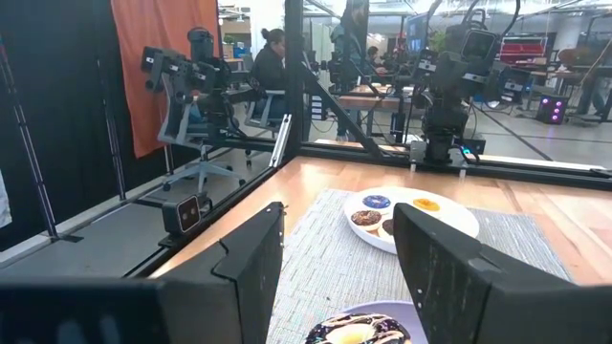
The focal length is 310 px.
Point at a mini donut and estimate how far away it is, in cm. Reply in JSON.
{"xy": [364, 329], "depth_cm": 24.3}
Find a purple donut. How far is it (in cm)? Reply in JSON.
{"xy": [375, 201], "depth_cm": 52.9}
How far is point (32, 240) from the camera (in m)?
1.876
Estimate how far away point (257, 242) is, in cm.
8.0
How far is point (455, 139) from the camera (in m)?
0.740
